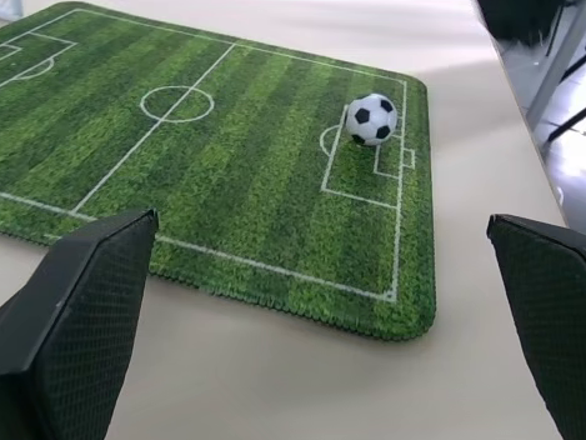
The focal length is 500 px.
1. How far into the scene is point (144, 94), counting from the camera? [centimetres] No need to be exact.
23 centimetres
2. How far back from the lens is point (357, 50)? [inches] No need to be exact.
13 inches
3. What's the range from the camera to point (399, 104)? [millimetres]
265 millimetres
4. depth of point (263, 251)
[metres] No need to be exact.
0.16 metres
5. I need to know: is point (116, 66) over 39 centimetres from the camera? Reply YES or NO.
NO
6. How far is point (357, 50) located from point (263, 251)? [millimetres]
204 millimetres
